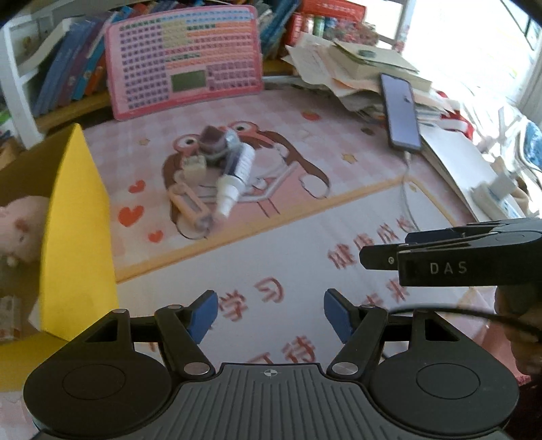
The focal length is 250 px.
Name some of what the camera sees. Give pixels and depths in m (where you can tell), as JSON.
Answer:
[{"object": "clear tube", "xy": [190, 206]}, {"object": "pink plush toy", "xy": [20, 227]}, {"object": "phone", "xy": [401, 112], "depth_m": 0.380}, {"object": "white spray bottle", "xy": [234, 179], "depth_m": 0.270}, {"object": "yellow box", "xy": [78, 234], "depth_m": 0.154}, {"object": "pink keyboard toy", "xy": [185, 58], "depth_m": 0.385}]

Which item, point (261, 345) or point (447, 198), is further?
point (447, 198)

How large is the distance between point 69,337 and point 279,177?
0.950 ft

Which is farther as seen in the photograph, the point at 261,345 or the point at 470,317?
the point at 470,317

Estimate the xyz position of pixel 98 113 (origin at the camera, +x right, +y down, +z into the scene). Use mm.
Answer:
(-379, -264, 413)

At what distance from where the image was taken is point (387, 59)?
41.1cm

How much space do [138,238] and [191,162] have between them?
11.0 centimetres

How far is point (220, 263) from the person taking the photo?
24.3cm

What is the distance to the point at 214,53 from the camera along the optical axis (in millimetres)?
403

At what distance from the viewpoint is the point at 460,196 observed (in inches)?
13.39

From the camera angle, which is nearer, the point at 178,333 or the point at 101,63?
the point at 178,333

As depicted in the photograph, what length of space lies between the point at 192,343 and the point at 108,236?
22.5cm

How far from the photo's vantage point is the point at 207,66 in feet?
1.348

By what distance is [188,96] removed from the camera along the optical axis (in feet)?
1.402

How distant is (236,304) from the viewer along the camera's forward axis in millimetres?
220

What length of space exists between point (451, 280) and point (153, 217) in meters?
0.282

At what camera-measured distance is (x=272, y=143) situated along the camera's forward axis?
1.222 ft

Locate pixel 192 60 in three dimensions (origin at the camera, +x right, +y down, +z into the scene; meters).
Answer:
(-0.154, -0.339, 0.393)
